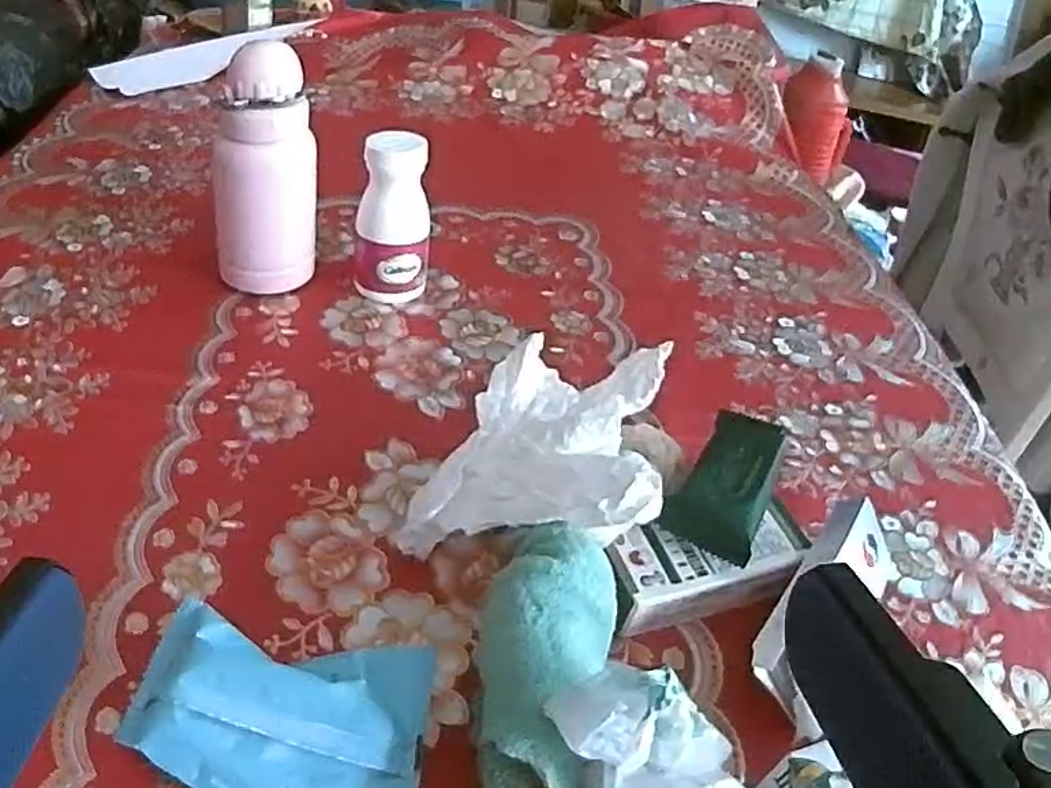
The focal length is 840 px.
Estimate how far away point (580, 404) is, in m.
0.384
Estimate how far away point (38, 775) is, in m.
0.271
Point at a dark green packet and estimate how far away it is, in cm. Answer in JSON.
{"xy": [722, 500], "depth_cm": 35.8}
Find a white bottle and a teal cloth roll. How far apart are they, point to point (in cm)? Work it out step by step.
White bottle: at (389, 216), depth: about 53.8 cm
Teal cloth roll: at (549, 605), depth: about 30.4 cm
Gap in the image plane: about 19.4 cm
Depth gap = 53.8 - 30.4 = 23.4 cm
Straight-line distance = sqrt(gap in the image plane^2 + depth gap^2) = sqrt(19.4^2 + 23.4^2) = 30.4 cm
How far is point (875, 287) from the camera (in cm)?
65.8
